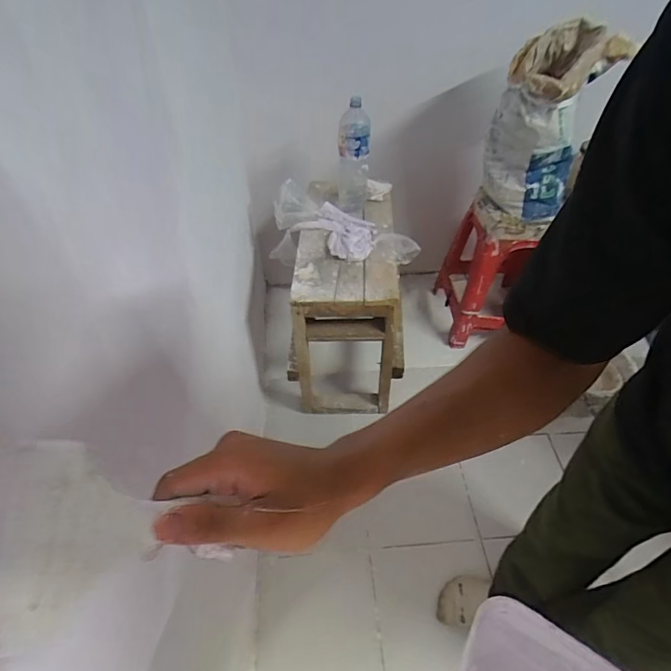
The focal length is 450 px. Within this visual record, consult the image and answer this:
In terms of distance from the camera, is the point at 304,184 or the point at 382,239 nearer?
the point at 382,239

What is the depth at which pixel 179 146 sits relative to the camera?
1065 millimetres

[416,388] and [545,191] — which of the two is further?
[416,388]

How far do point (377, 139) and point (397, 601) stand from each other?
46.72 inches

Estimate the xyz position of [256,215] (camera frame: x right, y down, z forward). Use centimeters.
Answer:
(-25.7, -39.1, 147.7)

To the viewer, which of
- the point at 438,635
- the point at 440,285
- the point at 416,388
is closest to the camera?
the point at 438,635

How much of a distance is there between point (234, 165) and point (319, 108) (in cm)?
27.3

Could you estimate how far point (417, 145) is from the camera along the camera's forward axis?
4.448 feet

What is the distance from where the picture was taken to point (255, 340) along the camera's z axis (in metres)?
1.803

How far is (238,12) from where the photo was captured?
55.6 centimetres

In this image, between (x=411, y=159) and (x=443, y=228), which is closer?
(x=411, y=159)

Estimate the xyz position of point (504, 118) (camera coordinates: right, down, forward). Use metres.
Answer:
(0.442, -0.568, 1.191)

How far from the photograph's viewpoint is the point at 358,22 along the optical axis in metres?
0.846

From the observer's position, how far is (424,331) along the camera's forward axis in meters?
1.688

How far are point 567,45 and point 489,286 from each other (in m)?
0.675

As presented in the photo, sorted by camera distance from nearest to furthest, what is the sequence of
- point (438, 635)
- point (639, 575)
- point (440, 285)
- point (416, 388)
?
point (639, 575), point (438, 635), point (416, 388), point (440, 285)

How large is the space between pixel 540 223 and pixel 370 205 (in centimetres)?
50.3

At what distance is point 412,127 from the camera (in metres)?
1.308

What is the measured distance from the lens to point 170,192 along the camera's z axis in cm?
127.2

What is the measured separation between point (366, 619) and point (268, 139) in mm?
1172

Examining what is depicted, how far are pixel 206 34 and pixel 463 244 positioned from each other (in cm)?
127.2

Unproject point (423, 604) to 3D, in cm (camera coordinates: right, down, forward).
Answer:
(20.9, 64.2, 108.5)

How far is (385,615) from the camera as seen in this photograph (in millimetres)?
1063
